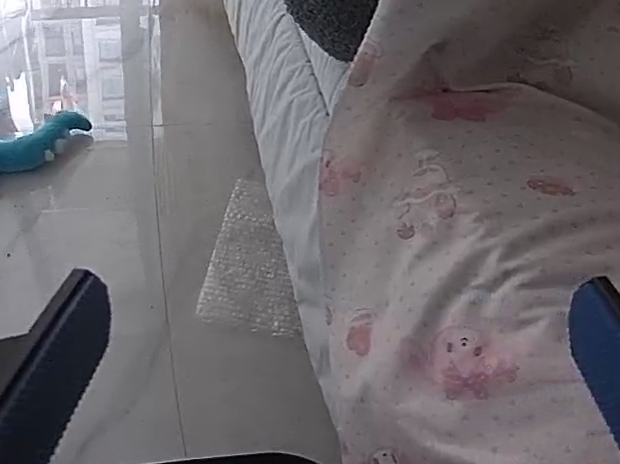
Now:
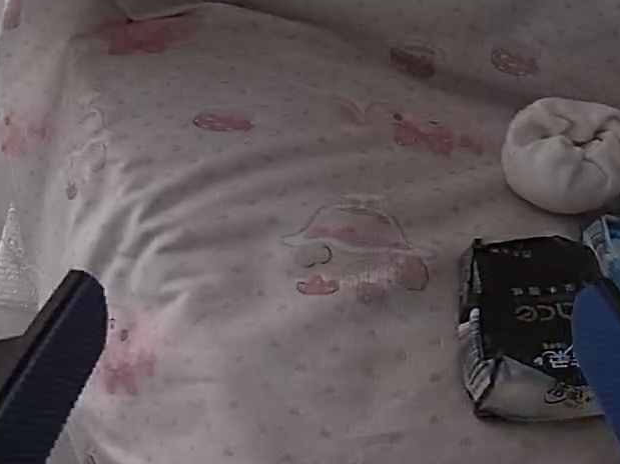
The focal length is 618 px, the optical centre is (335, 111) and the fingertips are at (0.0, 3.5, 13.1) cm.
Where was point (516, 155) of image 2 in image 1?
out of view
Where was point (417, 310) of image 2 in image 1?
out of view
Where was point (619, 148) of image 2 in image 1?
out of view
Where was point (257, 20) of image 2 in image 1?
[554, 102]
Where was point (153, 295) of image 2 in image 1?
[511, 319]
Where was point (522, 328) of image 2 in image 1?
out of view
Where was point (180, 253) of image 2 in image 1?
[536, 288]
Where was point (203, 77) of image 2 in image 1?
[524, 148]
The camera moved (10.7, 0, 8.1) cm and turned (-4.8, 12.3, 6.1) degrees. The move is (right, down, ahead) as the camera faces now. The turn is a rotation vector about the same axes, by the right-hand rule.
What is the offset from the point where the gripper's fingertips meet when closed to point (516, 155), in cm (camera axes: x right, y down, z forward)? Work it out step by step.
Same point in image 1: out of view, so can't triangulate
Depth ≈ 27.1 cm
Right of the camera ≈ 8.2 cm
Down from the camera ≈ 2.0 cm
From the fingertips = (right, down, depth) - fingertips = (8.2, 2.0, 27.1) - (0.0, 3.5, 13.1) = (8.2, -1.5, 14.0) cm
If I closed now, would that point be between the fingertips? no
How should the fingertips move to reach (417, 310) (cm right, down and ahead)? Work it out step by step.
Same point in image 1: out of view, so can't triangulate
Depth ≈ 21.3 cm
Right of the camera ≈ 2.9 cm
Down from the camera ≈ 7.2 cm
From the fingertips = (right, down, depth) - fingertips = (2.9, 7.2, 21.3) - (0.0, 3.5, 13.1) = (2.9, 3.7, 8.2) cm
If I closed now, would that point be between the fingertips? no
